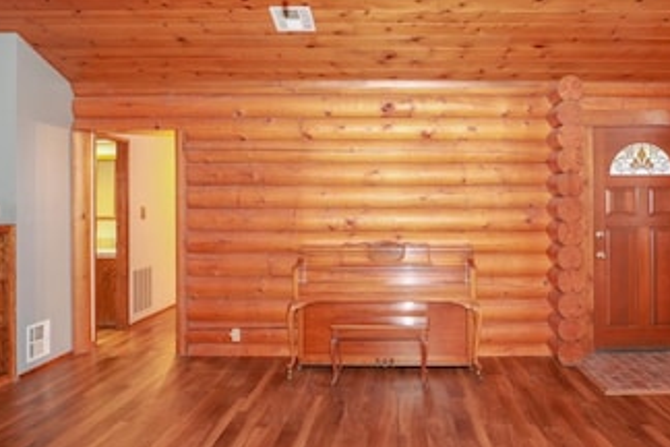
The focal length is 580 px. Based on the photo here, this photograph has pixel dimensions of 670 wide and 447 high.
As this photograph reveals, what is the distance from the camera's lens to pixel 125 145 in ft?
24.1

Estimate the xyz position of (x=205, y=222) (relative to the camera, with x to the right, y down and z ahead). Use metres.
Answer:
(-1.31, -0.02, 6.22)

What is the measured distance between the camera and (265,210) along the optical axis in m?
6.16

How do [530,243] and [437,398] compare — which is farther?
[530,243]

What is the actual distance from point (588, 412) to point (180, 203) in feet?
14.2

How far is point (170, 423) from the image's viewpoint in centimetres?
437

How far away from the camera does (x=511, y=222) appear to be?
5835 mm

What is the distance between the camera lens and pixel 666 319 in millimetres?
5749

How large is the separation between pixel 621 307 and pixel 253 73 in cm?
451

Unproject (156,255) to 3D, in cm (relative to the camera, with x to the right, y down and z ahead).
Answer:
(-243, 43, 840)

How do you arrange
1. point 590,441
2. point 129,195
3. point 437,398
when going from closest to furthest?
point 590,441 < point 437,398 < point 129,195

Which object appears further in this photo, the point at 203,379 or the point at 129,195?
the point at 129,195

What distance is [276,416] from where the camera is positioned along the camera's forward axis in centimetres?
442

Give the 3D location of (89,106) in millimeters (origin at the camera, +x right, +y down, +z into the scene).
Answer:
(-2524, -1241, 6350)

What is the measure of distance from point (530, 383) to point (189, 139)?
416 cm

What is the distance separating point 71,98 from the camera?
6.36 meters

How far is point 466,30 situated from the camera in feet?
16.4

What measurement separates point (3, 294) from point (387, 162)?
3.74 meters

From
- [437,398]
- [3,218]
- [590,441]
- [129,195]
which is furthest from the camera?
[129,195]

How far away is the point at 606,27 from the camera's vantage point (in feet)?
15.7

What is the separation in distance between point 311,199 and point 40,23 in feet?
9.43

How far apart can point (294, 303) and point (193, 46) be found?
2.57 metres
